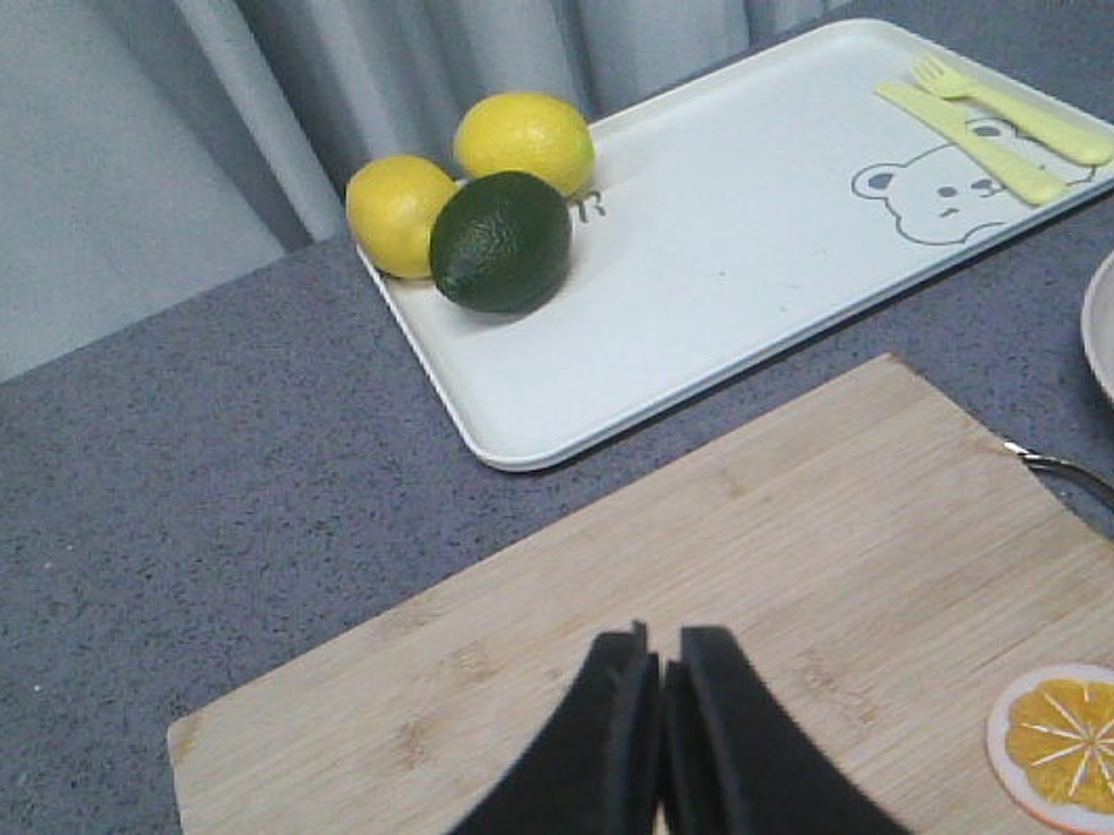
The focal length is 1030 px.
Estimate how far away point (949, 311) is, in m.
0.493
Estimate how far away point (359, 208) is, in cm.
56.8
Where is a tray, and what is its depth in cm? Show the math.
Position in the image: (764, 229)
Opposite edges: (425, 370), (1011, 78)
Span in pixels = sqrt((1011 - 425)**2 + (370 - 78)**2) = 655 px
Actual span ~ 37.9 cm
Distance = focal length * actual span / span in pixels = 1030 * 37.9 / 655 = 59.6 cm
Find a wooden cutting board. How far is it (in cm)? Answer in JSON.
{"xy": [829, 567], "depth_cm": 38.0}
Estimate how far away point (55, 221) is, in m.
0.573
